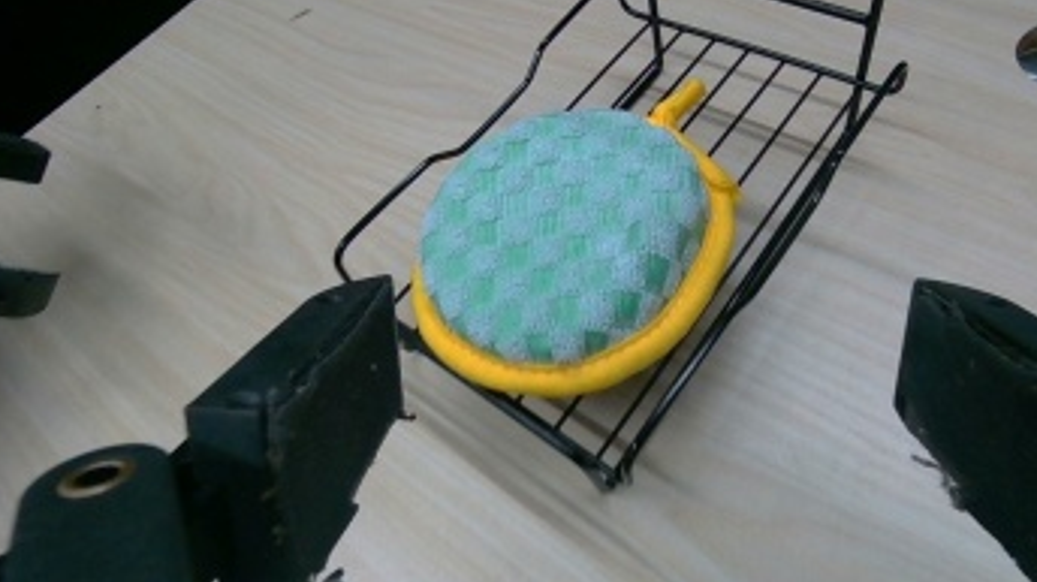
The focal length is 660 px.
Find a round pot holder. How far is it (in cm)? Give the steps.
Position in the image: (580, 224)
Edges: (415, 287), (733, 217)
Span in the image = √((733 − 415)² + (287 − 217)²) = 326 px
Real span ≈ 11.7 cm
Distance from the camera = focal length × real span / span in the image = 660 × 11.7 / 326 = 23.7 cm
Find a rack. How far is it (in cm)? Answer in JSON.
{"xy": [785, 113], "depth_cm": 31.6}
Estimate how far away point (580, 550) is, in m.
0.231
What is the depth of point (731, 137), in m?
0.315
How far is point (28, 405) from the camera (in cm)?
32.0
